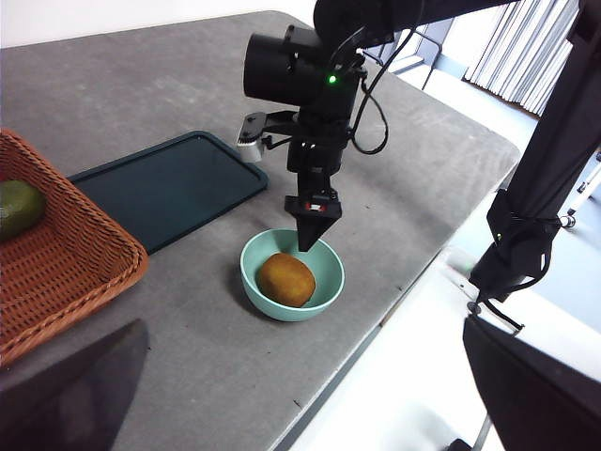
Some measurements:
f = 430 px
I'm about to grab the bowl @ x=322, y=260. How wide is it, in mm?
I'd estimate 118 mm.

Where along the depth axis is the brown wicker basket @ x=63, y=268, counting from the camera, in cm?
It's 45.9 cm away.

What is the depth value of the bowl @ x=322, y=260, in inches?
I'd estimate 20.7 in.

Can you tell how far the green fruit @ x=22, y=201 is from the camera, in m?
0.450 m from the camera.

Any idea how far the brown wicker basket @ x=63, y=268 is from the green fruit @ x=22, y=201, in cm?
About 8.1 cm, straight-line.

